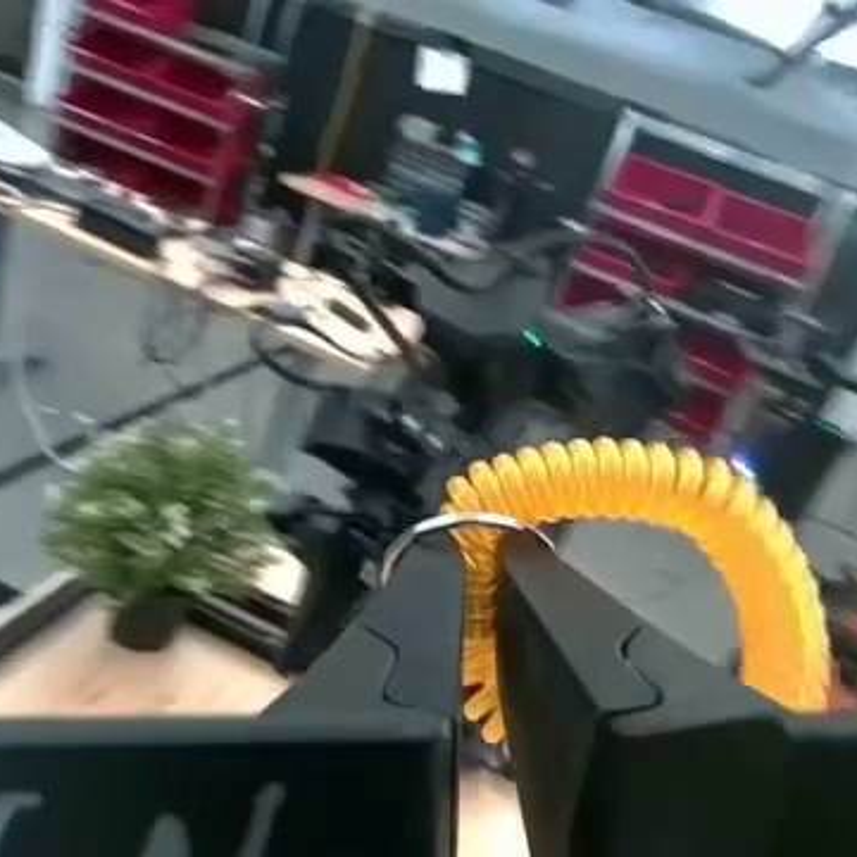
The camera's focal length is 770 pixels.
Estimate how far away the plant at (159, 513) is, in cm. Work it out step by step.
Actual size ≈ 14.5 cm
Edge pixels: (149, 423), (168, 594)
Size in the image = √((168 − 149)² + (594 − 423)²) = 172 px
Distance from the camera = focal length × actual size ÷ size in the image = 770 × 14.5 ÷ 172 = 64.9 cm
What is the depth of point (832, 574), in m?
2.570
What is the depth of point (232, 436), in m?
0.706
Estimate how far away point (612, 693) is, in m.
0.063
